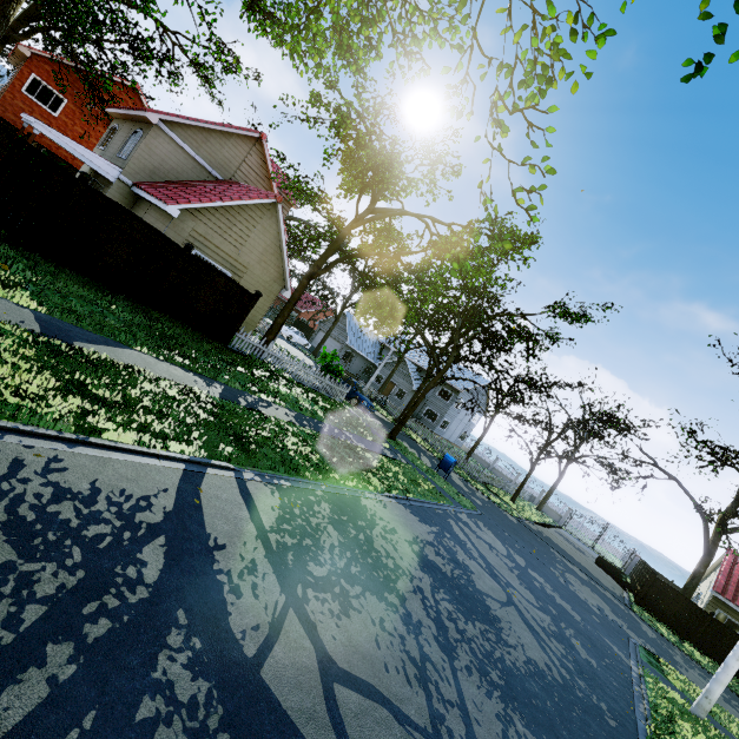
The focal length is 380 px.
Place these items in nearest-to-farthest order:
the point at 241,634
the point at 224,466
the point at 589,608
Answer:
the point at 241,634
the point at 224,466
the point at 589,608

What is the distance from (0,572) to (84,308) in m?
7.55

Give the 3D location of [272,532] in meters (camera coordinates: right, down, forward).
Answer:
(-1.44, 2.42, 5.61)

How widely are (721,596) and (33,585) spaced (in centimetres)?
3711

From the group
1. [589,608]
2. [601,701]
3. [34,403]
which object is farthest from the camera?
[589,608]

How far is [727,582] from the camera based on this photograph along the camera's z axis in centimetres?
2626

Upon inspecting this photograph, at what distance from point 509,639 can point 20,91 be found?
38697 mm

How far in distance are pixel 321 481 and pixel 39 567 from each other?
6.07 metres

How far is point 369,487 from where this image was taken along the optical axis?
10.6 meters

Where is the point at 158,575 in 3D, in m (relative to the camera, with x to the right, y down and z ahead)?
(-2.06, 2.01, 3.67)

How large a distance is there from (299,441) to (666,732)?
32.8 feet

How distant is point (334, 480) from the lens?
924cm

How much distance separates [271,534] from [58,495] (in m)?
2.69

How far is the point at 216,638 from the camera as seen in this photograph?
136 inches

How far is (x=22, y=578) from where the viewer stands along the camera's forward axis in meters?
2.89

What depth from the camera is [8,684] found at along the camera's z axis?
7.54ft

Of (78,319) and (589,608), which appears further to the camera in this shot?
(589,608)

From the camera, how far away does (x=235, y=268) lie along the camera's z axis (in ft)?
57.3

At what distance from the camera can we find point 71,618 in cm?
285

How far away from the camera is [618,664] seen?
10370mm

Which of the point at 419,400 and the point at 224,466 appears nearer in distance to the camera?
the point at 224,466

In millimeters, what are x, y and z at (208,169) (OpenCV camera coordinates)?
(-8299, -10283, 19269)
